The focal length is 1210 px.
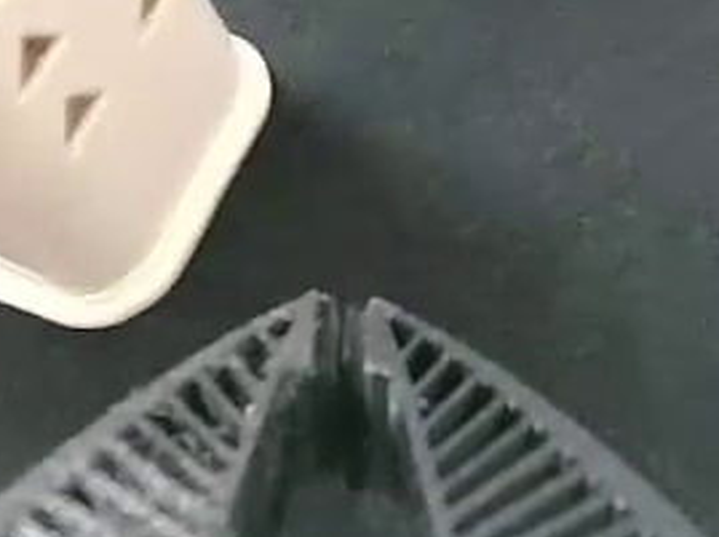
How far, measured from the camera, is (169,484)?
0.105 m

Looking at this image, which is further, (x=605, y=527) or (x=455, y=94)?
(x=455, y=94)

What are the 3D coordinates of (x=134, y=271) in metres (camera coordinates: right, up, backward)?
(-0.040, 0.000, -0.222)

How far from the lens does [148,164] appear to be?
0.216 metres

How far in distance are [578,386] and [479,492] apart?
95 millimetres

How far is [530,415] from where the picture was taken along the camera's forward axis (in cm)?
11.3

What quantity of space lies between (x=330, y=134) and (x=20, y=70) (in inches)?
2.50

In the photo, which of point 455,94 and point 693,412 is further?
point 455,94

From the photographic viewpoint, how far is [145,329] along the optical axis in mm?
225

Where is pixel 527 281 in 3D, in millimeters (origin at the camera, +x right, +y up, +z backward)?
(29, -2, -207)

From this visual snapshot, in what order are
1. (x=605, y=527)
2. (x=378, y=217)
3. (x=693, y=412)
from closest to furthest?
(x=605, y=527) < (x=693, y=412) < (x=378, y=217)

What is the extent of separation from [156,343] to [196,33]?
0.186ft

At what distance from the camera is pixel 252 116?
233 mm

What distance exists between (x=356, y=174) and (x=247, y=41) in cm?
4.3

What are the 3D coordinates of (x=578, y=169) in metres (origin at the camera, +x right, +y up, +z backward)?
(0.039, 0.017, -0.212)

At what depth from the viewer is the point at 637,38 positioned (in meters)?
0.220

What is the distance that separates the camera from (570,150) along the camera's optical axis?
0.214 metres

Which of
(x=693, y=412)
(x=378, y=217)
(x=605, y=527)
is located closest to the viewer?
(x=605, y=527)

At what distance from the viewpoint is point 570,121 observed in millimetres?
217

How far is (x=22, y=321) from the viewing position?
0.234 metres

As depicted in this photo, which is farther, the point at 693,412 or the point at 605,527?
the point at 693,412

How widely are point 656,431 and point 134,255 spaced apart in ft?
0.311

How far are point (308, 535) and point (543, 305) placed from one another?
53 mm
